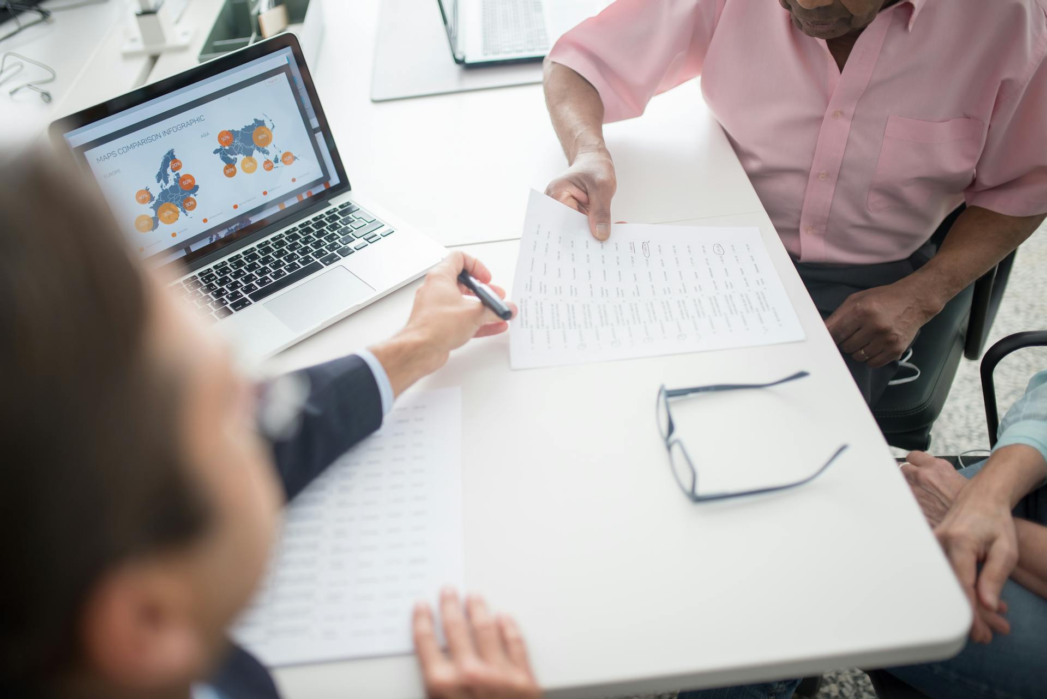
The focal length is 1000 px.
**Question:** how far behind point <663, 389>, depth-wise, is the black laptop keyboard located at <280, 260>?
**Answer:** Around 16.9 centimetres.

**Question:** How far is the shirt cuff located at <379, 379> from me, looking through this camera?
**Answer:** Around 89.4 centimetres.

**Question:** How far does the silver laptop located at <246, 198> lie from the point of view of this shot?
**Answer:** Around 107.6 centimetres.

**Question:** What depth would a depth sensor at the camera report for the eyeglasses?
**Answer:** Around 85.0 centimetres.

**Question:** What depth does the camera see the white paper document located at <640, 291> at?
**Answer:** Around 99.7 centimetres.

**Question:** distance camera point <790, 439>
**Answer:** Around 86.1 centimetres.

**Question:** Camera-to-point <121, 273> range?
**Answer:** Around 55.1 centimetres.

